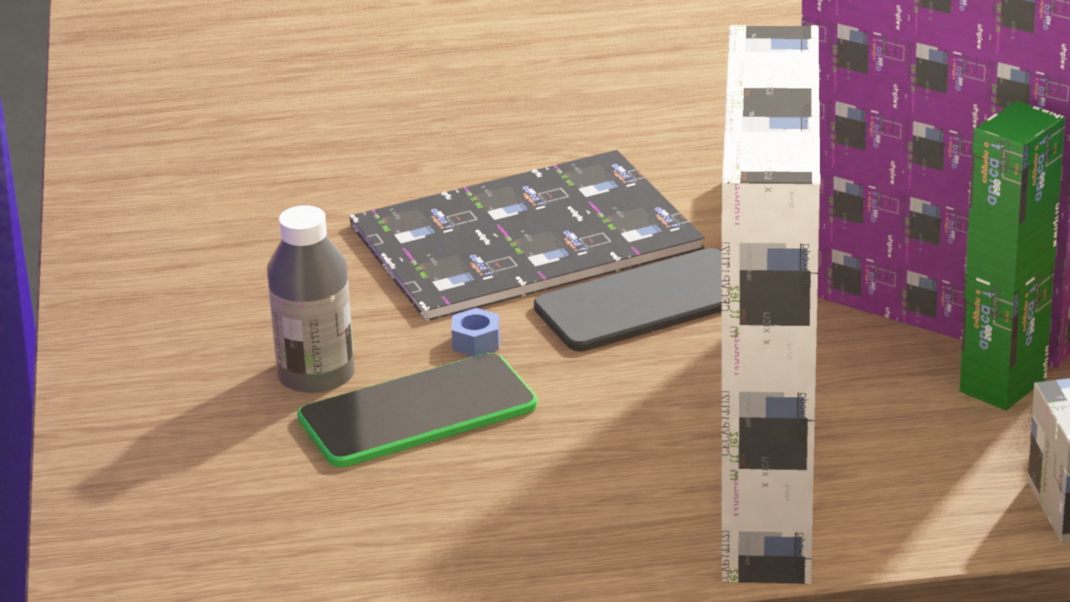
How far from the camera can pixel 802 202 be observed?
5.177 feet

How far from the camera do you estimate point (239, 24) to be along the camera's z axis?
2.401 metres

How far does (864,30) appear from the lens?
1.868 metres

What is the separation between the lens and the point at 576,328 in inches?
77.11

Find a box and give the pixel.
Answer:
(769, 303)

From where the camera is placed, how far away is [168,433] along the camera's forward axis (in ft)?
6.170

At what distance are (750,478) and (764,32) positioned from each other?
0.901 ft

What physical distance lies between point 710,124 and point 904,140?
0.347 metres

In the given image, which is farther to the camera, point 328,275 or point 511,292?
point 511,292

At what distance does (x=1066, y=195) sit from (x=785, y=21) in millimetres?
571

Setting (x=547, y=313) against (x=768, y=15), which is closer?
(x=547, y=313)

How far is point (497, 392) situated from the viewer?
189.4 centimetres

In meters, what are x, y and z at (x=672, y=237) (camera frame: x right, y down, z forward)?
(0.100, -0.046, 2.057)

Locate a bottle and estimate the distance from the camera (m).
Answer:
(309, 305), 1.880 m

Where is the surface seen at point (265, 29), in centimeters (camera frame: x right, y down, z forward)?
(-22.8, -22.9, 239.1)

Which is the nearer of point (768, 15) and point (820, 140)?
point (820, 140)

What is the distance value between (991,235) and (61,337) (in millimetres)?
652

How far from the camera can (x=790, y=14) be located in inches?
93.72

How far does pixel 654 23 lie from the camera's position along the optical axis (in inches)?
93.49
